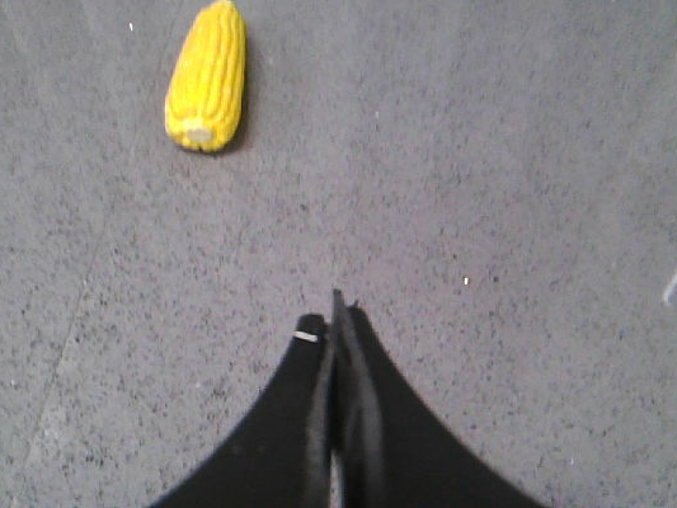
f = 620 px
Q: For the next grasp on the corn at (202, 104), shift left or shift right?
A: left
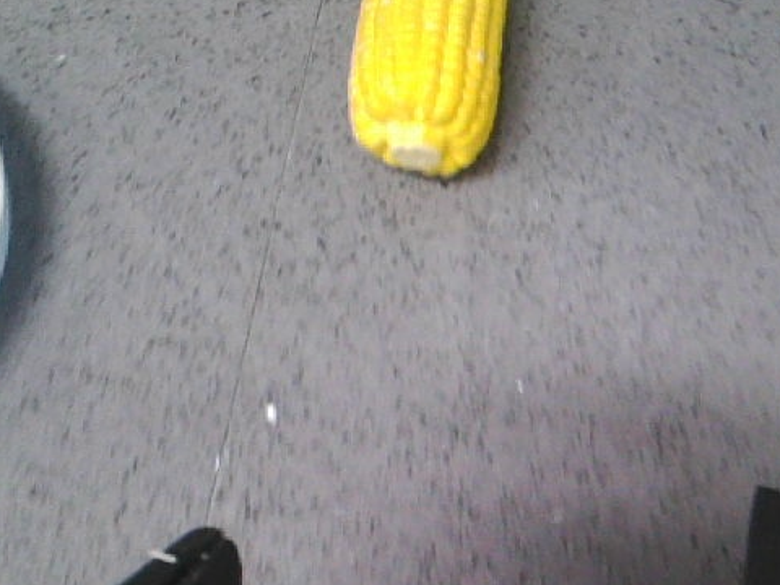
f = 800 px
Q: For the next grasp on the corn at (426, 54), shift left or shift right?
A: left
